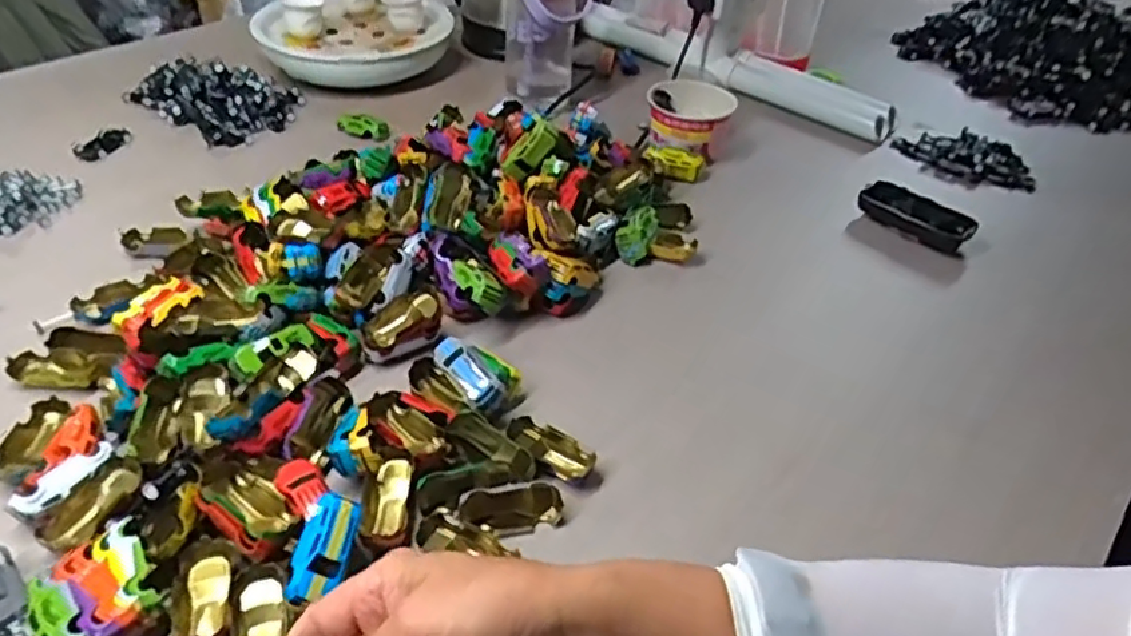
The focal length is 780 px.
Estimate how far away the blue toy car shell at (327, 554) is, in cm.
44.6
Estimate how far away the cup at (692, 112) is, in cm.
86.0
